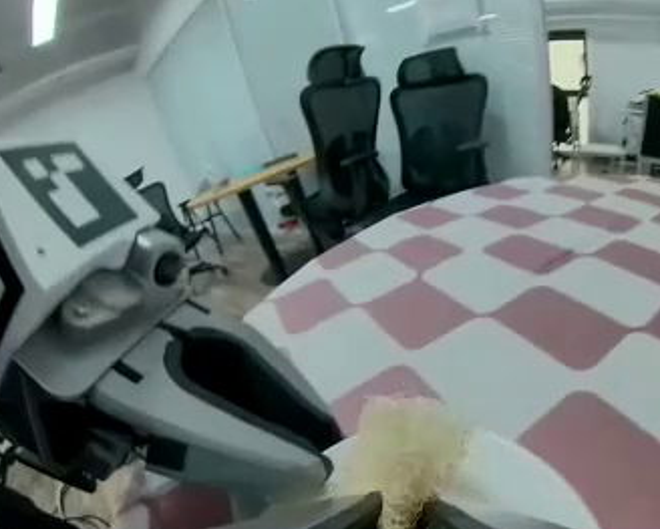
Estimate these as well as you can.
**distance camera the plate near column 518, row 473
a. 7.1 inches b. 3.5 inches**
b

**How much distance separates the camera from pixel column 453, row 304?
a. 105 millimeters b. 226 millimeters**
b

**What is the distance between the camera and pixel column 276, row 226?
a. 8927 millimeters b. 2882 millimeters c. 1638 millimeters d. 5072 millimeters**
b

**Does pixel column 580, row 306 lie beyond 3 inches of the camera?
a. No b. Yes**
b

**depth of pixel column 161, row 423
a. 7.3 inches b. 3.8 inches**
b

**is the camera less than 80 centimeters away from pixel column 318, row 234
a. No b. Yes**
a

